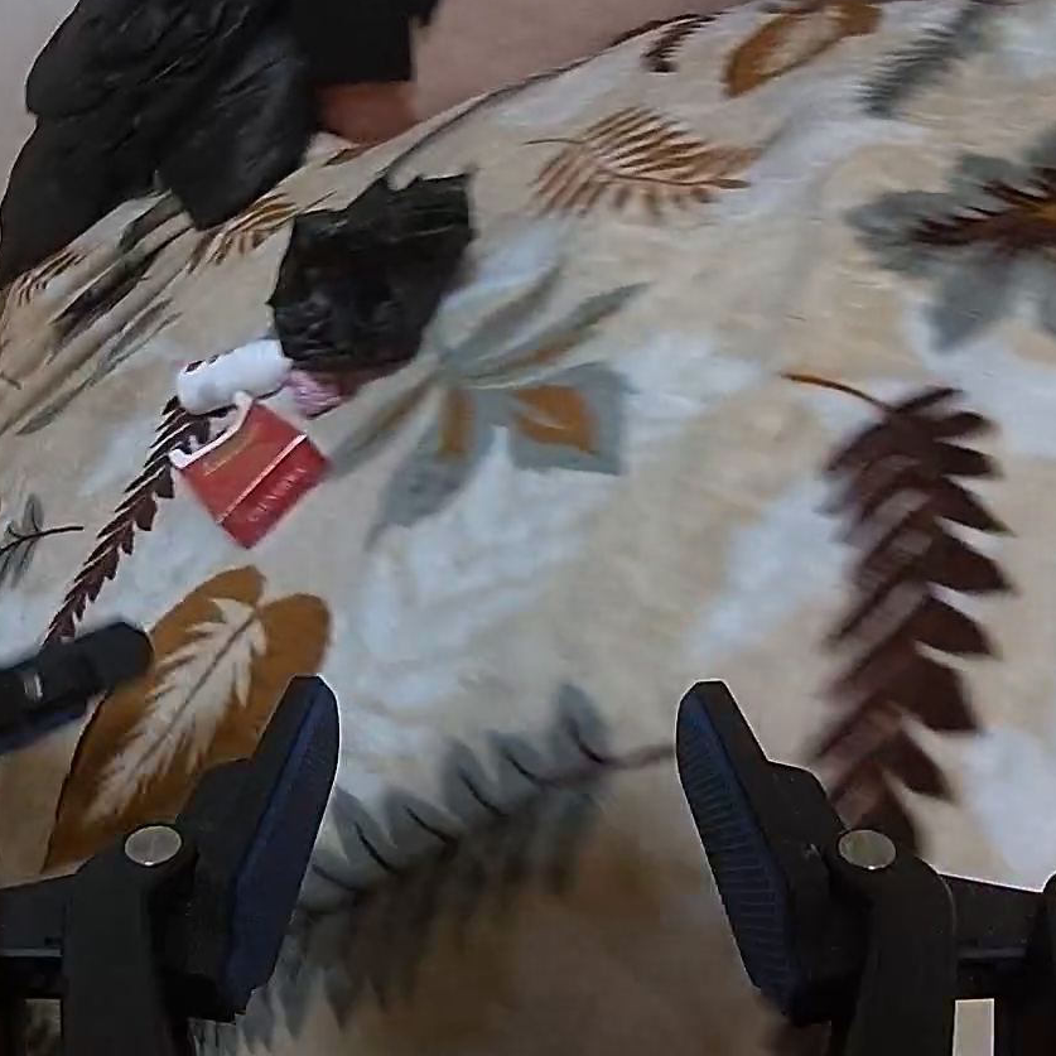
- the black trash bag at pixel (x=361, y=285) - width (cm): 9
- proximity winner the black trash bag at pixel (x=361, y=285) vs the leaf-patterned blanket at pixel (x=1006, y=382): leaf-patterned blanket
